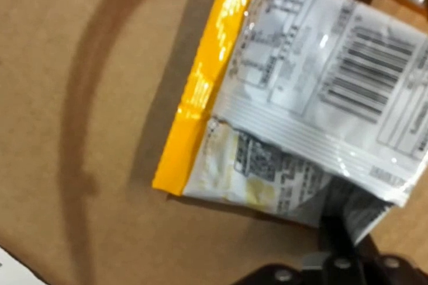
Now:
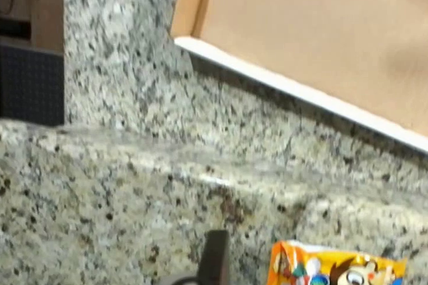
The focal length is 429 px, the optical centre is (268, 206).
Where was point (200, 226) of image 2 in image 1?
out of view
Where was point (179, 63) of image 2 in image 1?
out of view
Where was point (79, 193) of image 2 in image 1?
out of view
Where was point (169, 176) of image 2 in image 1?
out of view
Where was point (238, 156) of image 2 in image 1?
out of view
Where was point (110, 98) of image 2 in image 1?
out of view
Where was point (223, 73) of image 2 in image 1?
out of view
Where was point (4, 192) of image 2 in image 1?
out of view
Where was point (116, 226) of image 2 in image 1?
out of view
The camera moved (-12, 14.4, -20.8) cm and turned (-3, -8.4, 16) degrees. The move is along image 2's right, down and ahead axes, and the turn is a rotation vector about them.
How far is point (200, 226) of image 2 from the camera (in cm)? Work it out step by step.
Match in image 1: out of view, so can't triangulate
Estimated depth ≈ 37.0 cm
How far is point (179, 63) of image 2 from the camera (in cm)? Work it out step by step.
Match in image 1: out of view, so can't triangulate
Estimated depth ≈ 44.2 cm
